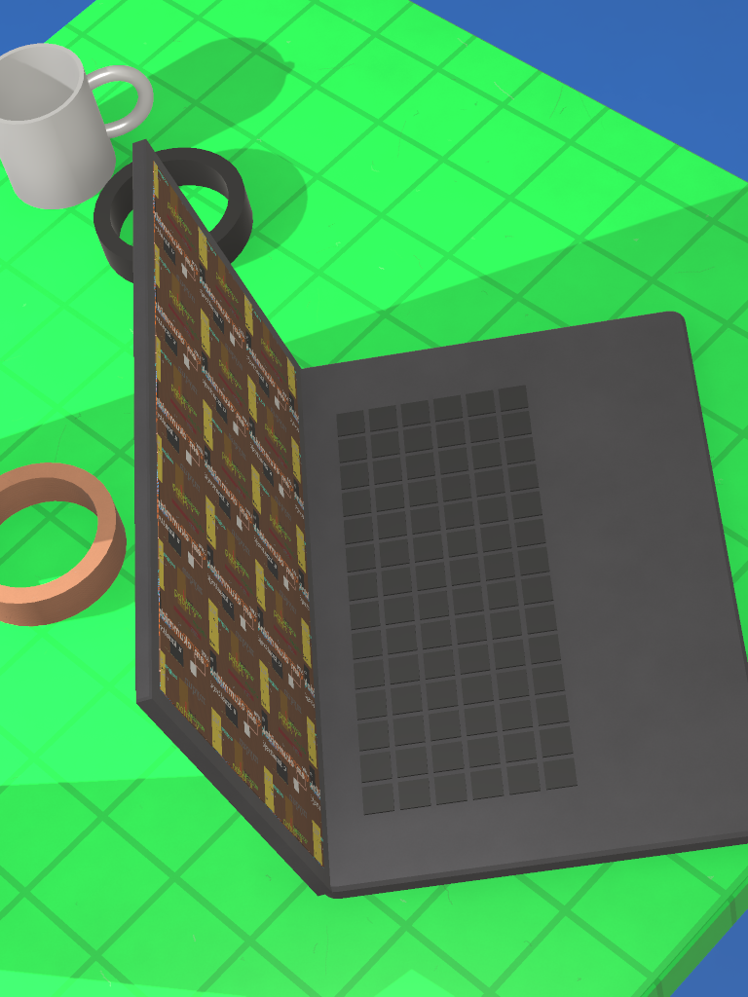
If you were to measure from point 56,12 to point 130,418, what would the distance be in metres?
1.340

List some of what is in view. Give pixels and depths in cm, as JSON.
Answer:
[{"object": "mug", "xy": [64, 137], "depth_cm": 150.2}]

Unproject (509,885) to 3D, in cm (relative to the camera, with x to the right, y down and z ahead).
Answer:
(6.9, 19.6, 121.8)

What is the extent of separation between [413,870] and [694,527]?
25.0 cm

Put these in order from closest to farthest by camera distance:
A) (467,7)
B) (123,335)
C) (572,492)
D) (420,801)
(420,801) → (572,492) → (123,335) → (467,7)

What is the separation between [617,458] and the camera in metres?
1.345

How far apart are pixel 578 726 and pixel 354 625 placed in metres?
0.140

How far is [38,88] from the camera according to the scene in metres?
1.552

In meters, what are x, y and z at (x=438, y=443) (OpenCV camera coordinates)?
(0.037, -0.031, 1.371)

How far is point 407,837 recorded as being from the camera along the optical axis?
1.230m

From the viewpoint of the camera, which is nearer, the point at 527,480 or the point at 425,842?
the point at 425,842

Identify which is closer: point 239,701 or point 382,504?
point 239,701

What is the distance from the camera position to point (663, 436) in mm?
1348

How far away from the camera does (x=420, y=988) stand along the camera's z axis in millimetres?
1194

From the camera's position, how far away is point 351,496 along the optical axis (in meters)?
1.360

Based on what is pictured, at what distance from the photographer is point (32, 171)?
4.988 ft

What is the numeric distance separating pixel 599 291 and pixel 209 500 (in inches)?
13.36

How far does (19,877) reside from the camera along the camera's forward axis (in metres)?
1.268
